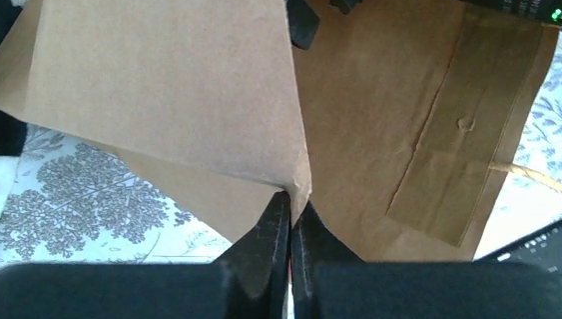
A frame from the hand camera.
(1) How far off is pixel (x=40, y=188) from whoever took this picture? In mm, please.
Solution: 383 millimetres
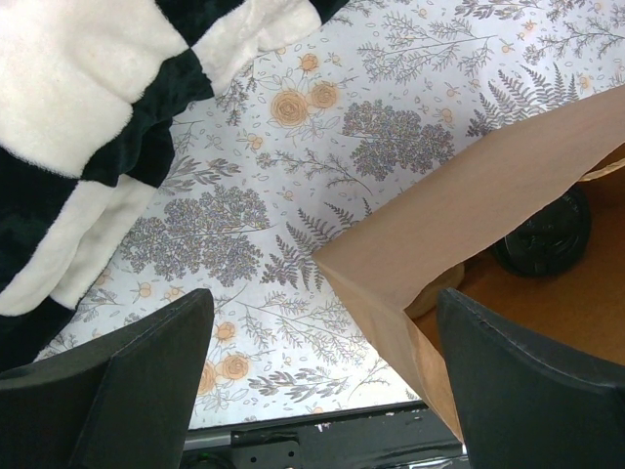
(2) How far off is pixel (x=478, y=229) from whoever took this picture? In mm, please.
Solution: 180 millimetres
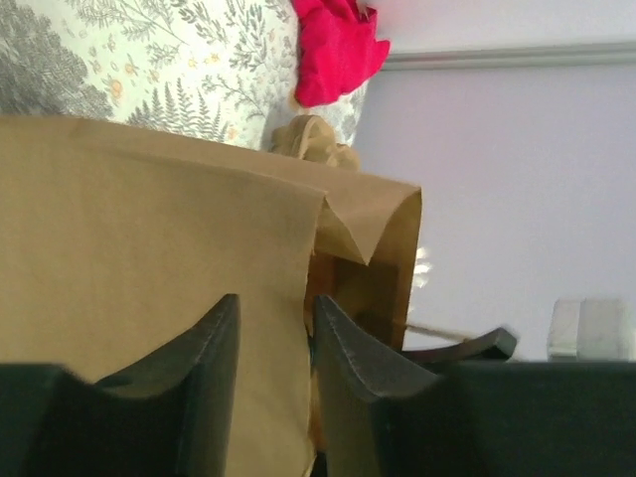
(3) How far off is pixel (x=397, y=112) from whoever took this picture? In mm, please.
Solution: 971 millimetres
